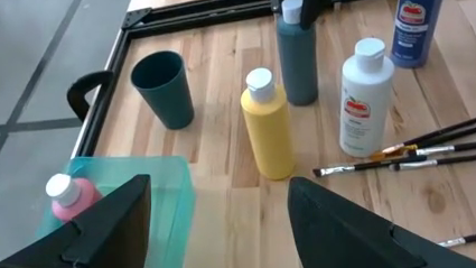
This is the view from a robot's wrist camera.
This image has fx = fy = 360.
Suppose the robot picks up the grey paint bottle at column 295, row 38, then the dark cup at column 170, row 104. Which way does its hand move between the picks, right or left?
a) left
b) right
Answer: a)
In a mirrored copy of this image, which would be further right, the dark cup at column 170, row 104 or the grey paint bottle at column 295, row 38?
a) the dark cup
b) the grey paint bottle
Answer: a)
Pushing a blind up over this picture from the bottom, which disappears first: the grey paint bottle at column 295, row 38 or the dark cup at column 170, row 104?
a) the dark cup
b) the grey paint bottle
Answer: a)
